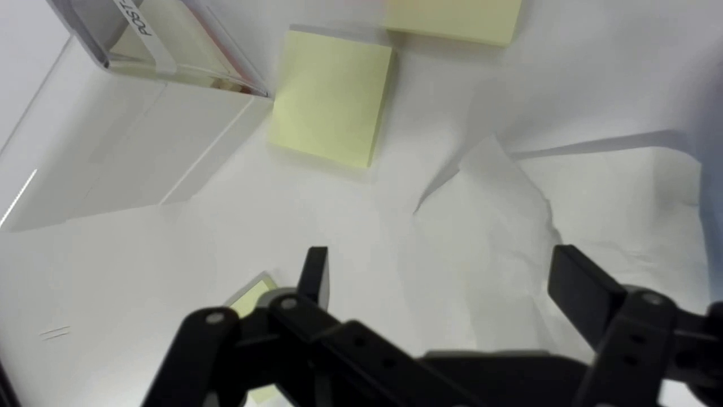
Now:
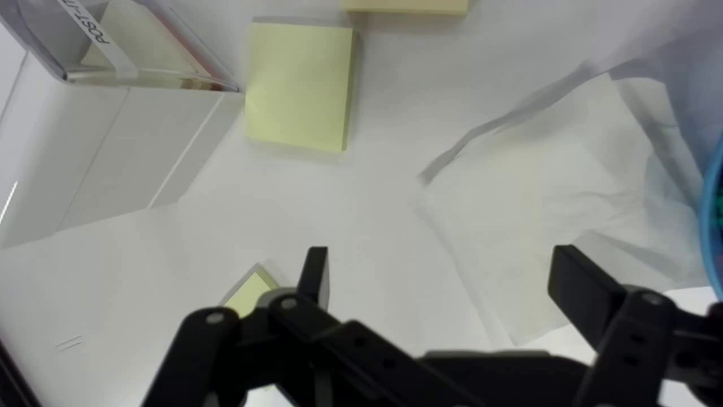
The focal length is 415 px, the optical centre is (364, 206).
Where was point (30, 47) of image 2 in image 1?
[75, 31]
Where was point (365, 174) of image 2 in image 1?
[387, 193]
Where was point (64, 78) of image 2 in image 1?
[106, 66]
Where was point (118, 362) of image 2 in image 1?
[105, 358]
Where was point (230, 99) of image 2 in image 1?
[258, 103]
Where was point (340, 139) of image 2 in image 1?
[367, 155]
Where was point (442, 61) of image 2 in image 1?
[478, 89]
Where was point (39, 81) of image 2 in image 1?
[80, 66]
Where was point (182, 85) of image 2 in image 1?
[212, 84]
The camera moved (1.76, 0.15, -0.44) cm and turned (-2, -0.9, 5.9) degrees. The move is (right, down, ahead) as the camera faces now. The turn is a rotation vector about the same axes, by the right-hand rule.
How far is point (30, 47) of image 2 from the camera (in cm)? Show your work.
In image 1: (75, 31)
Lens distortion: small
With the camera's turn undone = (75, 31) rotated by (2, 0.9, -5.9) degrees = (63, 46)
Parallax in x = 63 - 30 = 33 px
Pixels from centre = 63 - 364 = -301 px
Depth = (focal length · move right - pixels from centre · move ahead) / parallax = (415 · 1.76 - (-301) · (-0.44)) / 33 = (730.4 - 132.44) / 33 = 597.96 / 33 = 18.1 cm
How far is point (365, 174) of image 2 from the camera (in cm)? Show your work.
In image 1: (387, 193)
Lens distortion: small
With the camera's turn undone = (387, 193) rotated by (2, 0.9, -5.9) degrees = (391, 176)
Parallax in x = 391 - 365 = 26 px
Pixels from centre = 391 - 364 = 27 px
Depth = (focal length · move right - pixels from centre · move ahead) / parallax = (415 · 1.76 - 27 · (-0.44)) / 26 = (730.4 - (-11.88)) / 26 = 742.28 / 26 = 28.5 cm
